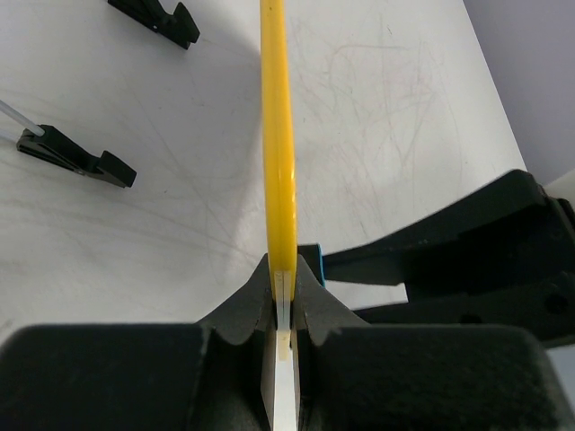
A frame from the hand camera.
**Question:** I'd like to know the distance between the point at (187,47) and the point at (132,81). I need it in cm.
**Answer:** approx. 6.4 centimetres

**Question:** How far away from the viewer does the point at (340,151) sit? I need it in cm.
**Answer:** approx. 41.7 centimetres

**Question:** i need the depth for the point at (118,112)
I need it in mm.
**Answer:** approx. 281 millimetres

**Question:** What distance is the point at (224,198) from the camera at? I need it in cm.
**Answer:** approx. 32.1 centimetres

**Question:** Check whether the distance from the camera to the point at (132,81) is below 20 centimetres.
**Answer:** no

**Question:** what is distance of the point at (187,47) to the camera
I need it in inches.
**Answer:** approx. 12.6 inches

